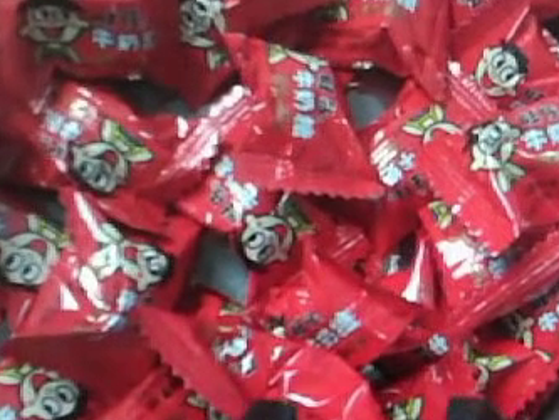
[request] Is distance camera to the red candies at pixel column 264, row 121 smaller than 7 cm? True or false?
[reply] False.
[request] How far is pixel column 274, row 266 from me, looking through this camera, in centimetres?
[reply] 16.5
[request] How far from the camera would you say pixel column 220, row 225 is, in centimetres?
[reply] 16.5
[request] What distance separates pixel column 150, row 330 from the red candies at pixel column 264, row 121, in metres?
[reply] 0.043
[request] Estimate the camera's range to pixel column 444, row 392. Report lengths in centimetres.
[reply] 15.2
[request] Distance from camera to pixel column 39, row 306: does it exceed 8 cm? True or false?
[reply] True.
